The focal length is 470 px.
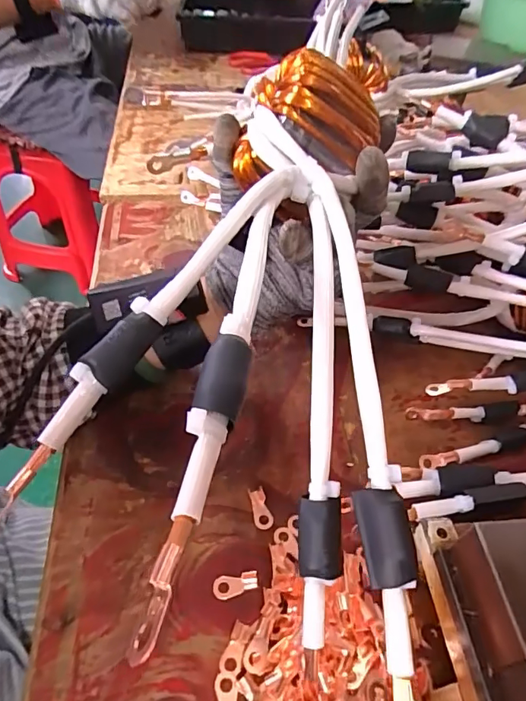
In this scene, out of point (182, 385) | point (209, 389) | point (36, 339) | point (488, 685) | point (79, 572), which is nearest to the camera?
point (209, 389)

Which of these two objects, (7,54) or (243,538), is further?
(7,54)

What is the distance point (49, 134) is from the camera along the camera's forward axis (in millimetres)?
1124

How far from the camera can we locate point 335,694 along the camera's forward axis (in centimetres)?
22.7

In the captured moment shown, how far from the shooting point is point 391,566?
15.7cm

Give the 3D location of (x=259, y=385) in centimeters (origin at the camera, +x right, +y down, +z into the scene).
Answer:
(-0.3, 2.8, 36.2)

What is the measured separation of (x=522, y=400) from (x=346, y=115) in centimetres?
24.7

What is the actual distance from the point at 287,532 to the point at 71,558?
0.418 ft

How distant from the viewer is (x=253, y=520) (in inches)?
11.52

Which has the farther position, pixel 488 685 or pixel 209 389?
pixel 488 685

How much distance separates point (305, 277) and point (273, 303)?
0.030m

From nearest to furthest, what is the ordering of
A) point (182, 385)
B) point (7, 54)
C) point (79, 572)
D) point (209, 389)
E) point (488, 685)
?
point (209, 389)
point (488, 685)
point (79, 572)
point (182, 385)
point (7, 54)

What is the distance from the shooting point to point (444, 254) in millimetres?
363

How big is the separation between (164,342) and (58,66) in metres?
1.078

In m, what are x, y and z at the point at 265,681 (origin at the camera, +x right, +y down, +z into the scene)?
(0.001, 0.166, 0.234)

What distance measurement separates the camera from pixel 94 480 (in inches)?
11.90

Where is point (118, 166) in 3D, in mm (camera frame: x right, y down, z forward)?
(-179, -227, 576)

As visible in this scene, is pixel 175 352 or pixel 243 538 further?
pixel 175 352

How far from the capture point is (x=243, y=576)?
0.267 metres

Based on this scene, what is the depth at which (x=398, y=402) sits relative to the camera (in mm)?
366

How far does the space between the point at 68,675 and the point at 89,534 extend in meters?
0.070

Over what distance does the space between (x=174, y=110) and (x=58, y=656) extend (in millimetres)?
652

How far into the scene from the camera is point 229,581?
0.872 ft
